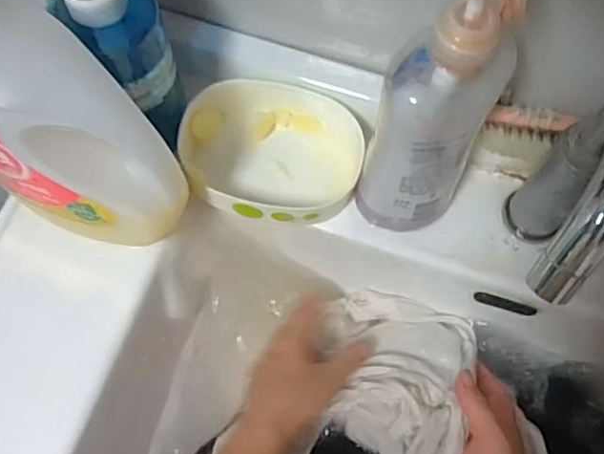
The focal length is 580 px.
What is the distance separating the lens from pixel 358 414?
18.21 inches

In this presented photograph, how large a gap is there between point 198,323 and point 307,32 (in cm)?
26.3

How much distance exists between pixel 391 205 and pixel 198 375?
221 millimetres

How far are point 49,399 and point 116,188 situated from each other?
0.223 meters

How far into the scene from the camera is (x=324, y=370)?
17.21 inches

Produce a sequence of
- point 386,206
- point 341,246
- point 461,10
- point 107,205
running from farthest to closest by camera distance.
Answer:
1. point 341,246
2. point 386,206
3. point 107,205
4. point 461,10

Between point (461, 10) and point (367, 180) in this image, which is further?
point (367, 180)

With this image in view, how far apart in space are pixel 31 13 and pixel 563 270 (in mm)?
291

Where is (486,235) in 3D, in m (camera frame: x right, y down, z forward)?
(0.152, 0.009, 0.469)

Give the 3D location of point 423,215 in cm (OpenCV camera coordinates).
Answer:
(9.3, -0.7, 44.0)

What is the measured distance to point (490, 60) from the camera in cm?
32.7

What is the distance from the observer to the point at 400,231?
1.529 ft

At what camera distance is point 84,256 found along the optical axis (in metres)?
0.494

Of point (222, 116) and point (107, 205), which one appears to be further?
point (222, 116)

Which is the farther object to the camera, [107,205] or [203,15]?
[203,15]

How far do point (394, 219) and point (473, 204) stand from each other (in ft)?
0.265

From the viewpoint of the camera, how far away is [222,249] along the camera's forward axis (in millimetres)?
506

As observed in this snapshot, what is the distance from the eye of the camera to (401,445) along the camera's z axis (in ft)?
1.477

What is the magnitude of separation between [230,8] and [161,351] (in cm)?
27.7

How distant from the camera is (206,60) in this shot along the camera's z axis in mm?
494

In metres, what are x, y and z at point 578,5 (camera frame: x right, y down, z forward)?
(0.172, -0.135, 0.363)

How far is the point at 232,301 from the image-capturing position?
0.515 metres

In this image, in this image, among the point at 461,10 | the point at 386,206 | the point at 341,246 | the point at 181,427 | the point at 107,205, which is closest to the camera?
the point at 461,10
